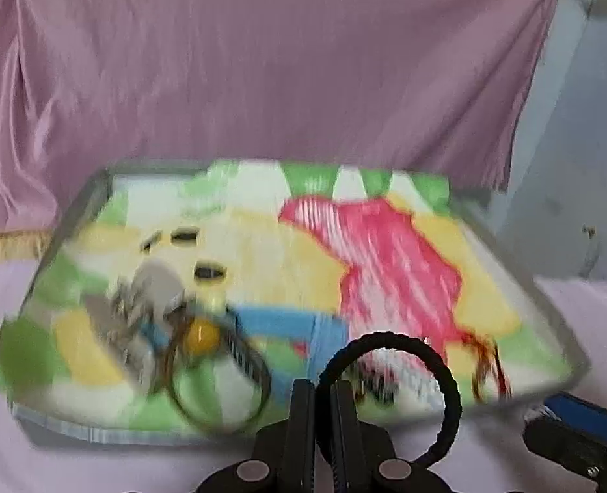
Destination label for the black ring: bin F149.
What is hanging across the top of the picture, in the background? A pink curtain or cloth
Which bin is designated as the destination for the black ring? The designated destination for the black ring is bin F149.
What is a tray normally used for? A tray is normally used for holding or carrying items.
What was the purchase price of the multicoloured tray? The price of the tray cannot be determined from the photo.
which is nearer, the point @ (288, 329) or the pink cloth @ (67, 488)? pink cloth
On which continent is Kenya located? Kenya is located on the continent of Africa.
